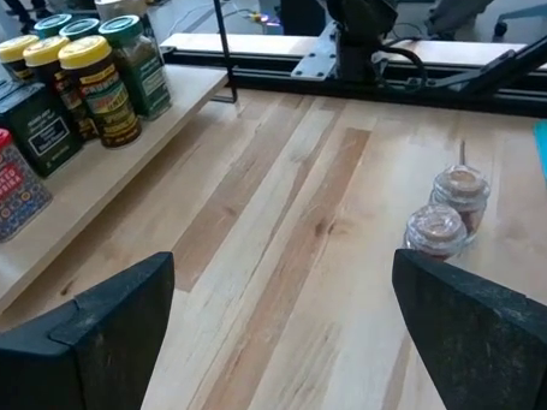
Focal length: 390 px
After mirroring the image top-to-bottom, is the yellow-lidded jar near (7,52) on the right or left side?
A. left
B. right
A

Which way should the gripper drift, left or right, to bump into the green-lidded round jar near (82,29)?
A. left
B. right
A

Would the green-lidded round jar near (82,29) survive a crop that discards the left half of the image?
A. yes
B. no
B

